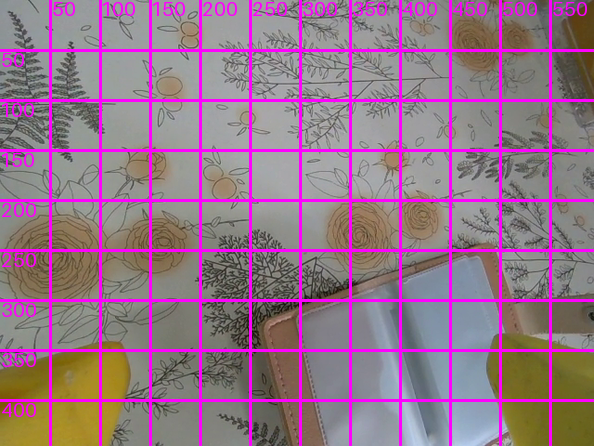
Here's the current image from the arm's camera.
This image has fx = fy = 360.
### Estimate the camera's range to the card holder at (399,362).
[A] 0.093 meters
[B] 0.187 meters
B

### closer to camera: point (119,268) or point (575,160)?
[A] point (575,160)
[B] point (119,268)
B

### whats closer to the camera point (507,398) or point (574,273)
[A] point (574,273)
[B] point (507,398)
B

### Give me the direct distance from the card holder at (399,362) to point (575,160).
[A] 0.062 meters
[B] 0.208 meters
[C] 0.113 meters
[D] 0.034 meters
B

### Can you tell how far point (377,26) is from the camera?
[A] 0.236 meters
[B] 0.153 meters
A

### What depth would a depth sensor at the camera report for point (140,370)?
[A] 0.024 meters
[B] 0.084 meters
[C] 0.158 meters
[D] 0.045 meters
C

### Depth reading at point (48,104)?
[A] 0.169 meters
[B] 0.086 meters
A

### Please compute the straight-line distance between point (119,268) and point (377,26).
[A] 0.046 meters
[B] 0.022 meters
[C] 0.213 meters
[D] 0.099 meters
C

